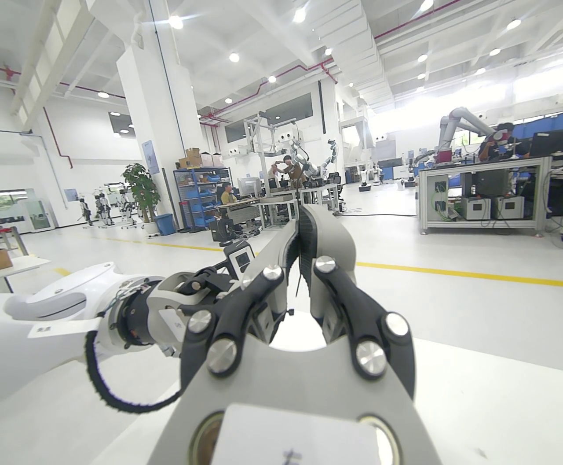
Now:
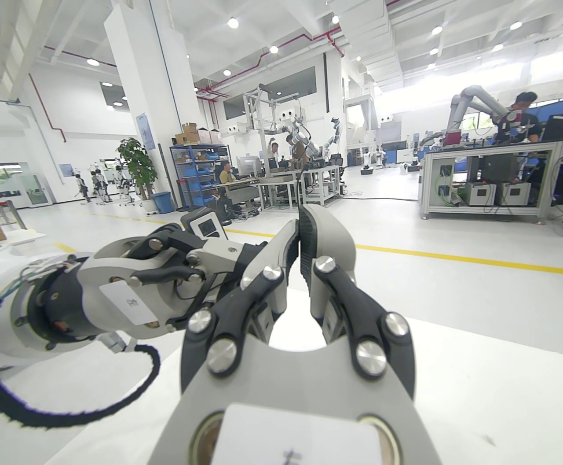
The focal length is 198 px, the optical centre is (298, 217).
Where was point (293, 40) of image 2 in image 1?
[290, 71]
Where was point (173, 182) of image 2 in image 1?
[175, 204]
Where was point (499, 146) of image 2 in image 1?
[489, 162]
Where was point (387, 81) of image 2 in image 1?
[379, 104]
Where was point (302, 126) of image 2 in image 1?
[300, 148]
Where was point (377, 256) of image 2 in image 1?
[379, 273]
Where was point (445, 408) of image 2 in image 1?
[441, 425]
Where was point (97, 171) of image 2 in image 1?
[101, 195]
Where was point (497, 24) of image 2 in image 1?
[477, 51]
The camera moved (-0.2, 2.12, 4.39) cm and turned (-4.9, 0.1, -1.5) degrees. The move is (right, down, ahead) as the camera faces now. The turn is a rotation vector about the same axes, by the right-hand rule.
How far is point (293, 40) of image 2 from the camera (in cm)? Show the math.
Same point in image 1: (290, 71)
Lens distortion: small
Without the rotation = (290, 71) rotated by (4.9, -0.1, 1.5) degrees = (293, 43)
Shift in y = 43 - 40 = 3 px, too small to triangulate
Depth by eye ~ 541.7 cm
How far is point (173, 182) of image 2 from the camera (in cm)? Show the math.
Same point in image 1: (175, 204)
Lens distortion: small
Without the rotation = (175, 204) rotated by (4.9, -0.1, 1.5) degrees = (174, 184)
Shift in y = 184 - 182 = 2 px, too small to triangulate
Depth by eye ~ 449.0 cm
